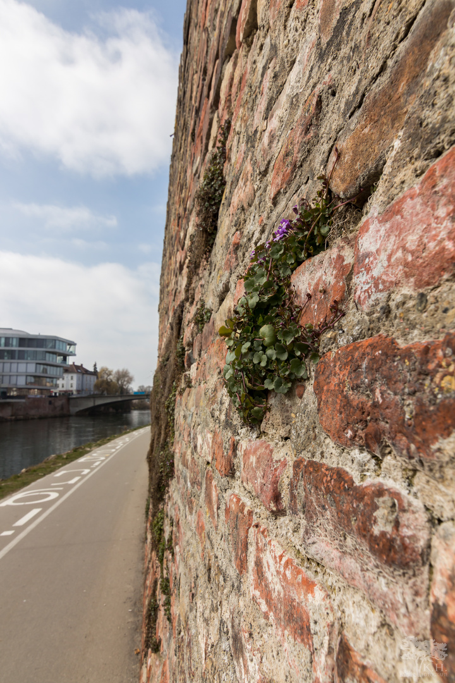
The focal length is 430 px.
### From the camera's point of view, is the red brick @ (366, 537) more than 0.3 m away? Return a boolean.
True

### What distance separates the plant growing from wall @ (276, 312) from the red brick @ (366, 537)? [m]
0.246 m.

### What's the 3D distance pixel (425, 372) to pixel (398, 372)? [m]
0.025 m.

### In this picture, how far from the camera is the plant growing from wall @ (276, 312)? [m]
0.467 m.

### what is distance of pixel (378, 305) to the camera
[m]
0.434 m.

